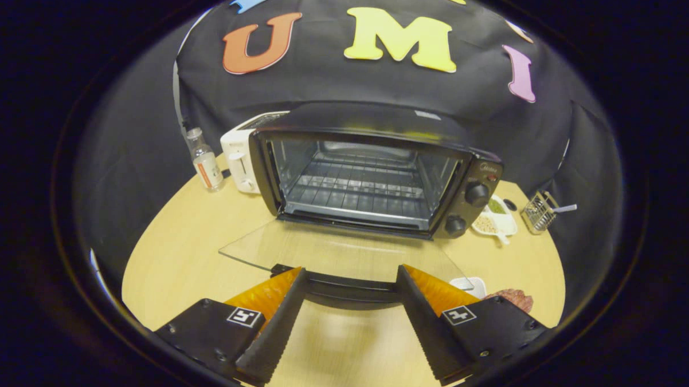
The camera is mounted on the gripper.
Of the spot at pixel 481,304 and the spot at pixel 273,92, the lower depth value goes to the spot at pixel 481,304.
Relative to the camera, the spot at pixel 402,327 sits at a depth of 175 mm.
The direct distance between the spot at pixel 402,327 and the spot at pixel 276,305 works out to 202 mm.
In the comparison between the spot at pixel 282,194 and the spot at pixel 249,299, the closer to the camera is the spot at pixel 249,299.
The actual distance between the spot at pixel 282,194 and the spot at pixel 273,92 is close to 451 mm.
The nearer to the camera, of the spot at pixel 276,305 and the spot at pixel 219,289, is the spot at pixel 276,305.
